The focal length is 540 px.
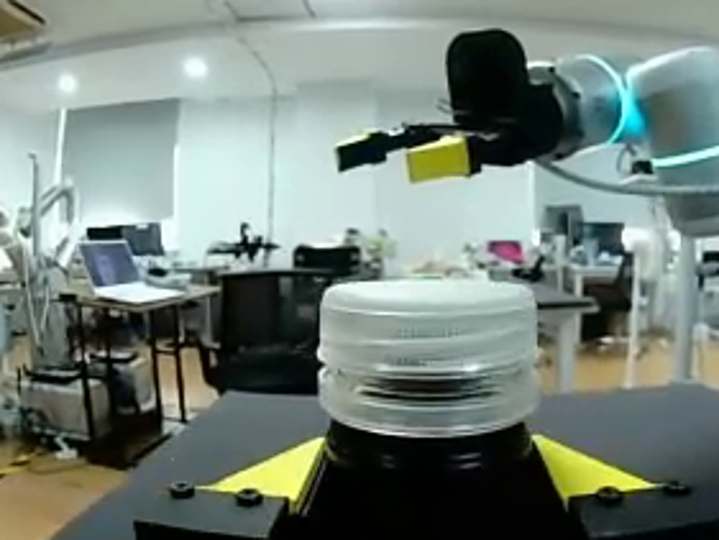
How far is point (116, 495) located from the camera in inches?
15.60

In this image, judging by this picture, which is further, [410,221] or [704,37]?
[410,221]

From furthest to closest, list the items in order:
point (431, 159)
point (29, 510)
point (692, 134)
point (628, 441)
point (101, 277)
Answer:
1. point (101, 277)
2. point (29, 510)
3. point (628, 441)
4. point (692, 134)
5. point (431, 159)

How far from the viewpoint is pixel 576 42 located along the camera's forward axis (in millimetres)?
3474

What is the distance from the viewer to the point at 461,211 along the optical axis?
463.0 centimetres

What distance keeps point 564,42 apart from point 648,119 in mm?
3604

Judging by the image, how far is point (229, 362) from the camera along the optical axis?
2244 mm

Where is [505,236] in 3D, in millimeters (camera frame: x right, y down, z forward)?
(1255, -281, 4563)

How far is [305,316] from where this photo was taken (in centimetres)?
236.6

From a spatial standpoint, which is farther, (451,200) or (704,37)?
(451,200)

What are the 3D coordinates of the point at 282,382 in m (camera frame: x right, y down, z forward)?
(-0.328, 0.478, 2.257)

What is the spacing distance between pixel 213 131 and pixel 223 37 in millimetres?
1319

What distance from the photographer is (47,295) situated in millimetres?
2473

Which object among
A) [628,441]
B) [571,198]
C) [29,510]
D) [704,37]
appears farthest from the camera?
[571,198]

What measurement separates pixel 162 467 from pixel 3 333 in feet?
13.294

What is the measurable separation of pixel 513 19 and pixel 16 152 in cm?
504.6

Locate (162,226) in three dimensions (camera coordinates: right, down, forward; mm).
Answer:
(-1904, -392, 4985)

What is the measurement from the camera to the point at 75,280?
2.567 m

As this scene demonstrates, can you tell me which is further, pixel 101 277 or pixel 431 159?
pixel 101 277

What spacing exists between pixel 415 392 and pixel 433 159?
29.3 centimetres

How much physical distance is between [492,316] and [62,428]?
280.9 cm

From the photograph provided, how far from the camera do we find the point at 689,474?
41.2 cm

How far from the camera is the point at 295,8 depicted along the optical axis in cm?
348.2
